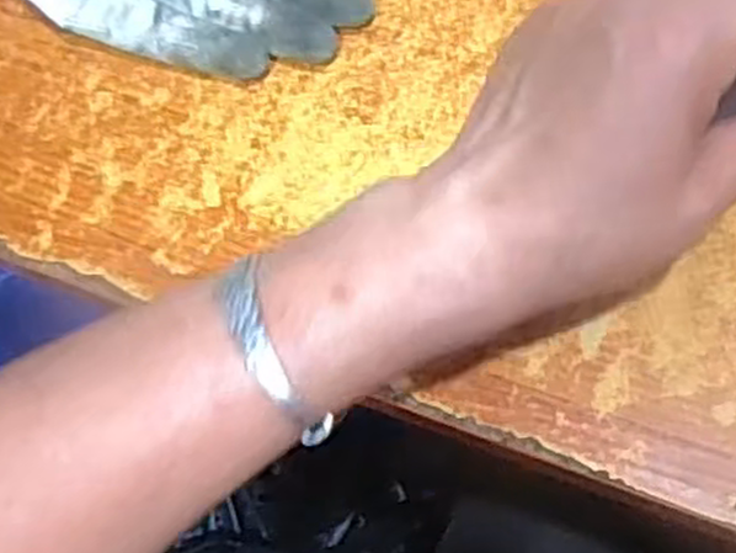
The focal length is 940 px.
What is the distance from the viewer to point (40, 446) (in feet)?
0.844

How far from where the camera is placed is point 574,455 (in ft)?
0.960

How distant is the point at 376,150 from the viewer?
0.349 meters

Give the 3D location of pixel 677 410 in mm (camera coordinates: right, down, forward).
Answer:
(100, 43, 290)

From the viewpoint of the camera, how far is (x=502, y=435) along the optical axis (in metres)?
0.300

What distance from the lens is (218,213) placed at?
1.158 feet

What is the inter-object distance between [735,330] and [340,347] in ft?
0.442

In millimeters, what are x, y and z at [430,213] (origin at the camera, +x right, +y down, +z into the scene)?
(17, -17, 255)

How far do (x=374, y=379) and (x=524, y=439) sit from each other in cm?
6.8

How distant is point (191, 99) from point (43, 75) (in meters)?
0.059

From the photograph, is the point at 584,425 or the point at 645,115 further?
the point at 584,425

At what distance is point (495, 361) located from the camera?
310 mm

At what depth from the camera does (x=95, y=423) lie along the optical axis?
10.16 inches

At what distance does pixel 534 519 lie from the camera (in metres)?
0.414

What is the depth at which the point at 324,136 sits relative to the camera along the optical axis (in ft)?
1.167

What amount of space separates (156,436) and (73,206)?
13.8cm

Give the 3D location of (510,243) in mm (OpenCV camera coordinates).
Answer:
(38, -9, 248)

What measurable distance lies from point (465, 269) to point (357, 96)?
13.1 cm

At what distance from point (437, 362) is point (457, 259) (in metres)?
0.072

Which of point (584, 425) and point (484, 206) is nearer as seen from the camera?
point (484, 206)
